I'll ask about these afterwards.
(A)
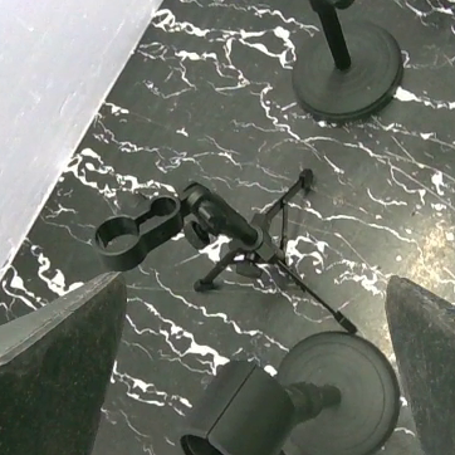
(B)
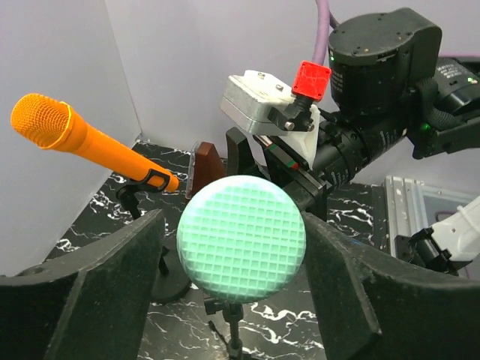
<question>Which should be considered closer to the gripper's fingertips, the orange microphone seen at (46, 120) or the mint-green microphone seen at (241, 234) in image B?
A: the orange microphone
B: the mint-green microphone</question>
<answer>B</answer>
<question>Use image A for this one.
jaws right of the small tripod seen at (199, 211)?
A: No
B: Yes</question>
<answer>B</answer>
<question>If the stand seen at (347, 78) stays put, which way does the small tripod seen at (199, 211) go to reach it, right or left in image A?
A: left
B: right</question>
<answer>B</answer>
